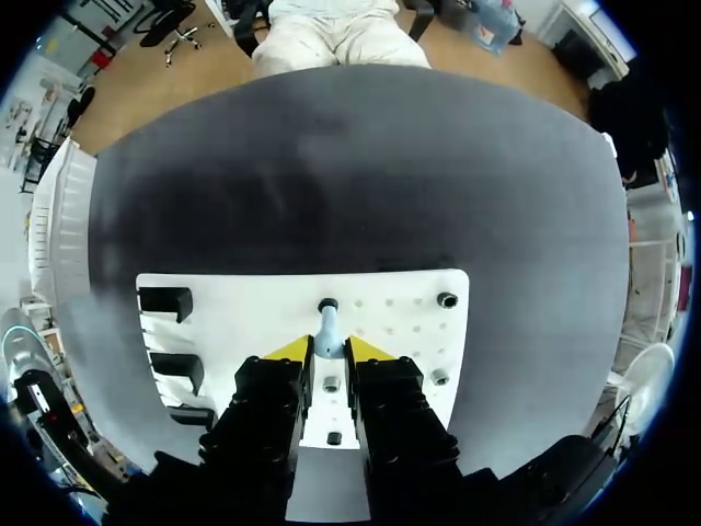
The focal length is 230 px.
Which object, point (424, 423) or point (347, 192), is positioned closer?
point (424, 423)

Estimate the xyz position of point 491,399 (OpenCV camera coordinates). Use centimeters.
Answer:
(14.2, 13.3, 14.8)

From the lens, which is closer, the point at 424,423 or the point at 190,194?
the point at 424,423

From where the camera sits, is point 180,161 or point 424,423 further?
point 180,161

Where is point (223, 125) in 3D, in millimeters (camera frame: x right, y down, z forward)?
(-104, -120, 170)

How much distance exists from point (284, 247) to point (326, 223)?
3.5cm

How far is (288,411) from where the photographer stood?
0.207 ft

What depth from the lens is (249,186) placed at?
16.6cm

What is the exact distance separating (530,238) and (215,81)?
164.1 cm

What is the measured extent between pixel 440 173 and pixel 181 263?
227 mm

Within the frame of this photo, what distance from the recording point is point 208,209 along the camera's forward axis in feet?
0.556

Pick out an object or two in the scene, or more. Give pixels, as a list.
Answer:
- small pale blue earbud [328,329]

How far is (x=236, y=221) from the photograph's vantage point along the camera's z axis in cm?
16.7

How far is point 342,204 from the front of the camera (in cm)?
16.0

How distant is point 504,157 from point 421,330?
0.533ft

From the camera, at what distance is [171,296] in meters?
0.145

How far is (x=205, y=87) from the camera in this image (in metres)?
0.988

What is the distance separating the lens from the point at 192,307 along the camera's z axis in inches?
6.17
